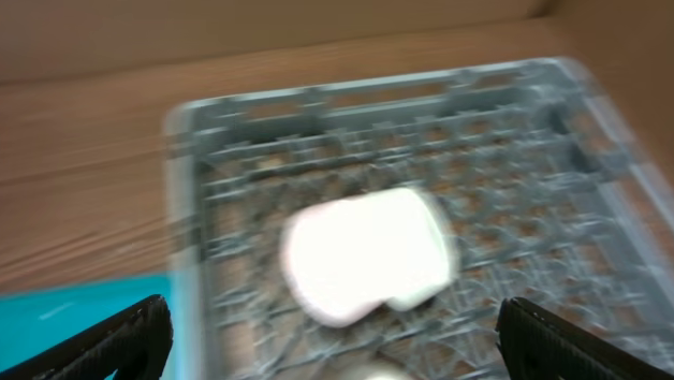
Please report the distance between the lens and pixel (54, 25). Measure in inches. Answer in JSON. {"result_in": 17.2}
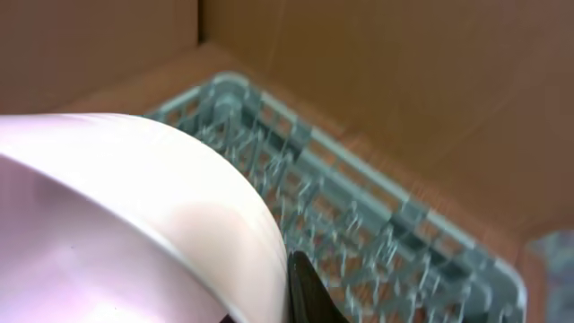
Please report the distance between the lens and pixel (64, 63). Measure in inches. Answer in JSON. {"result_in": 17.2}
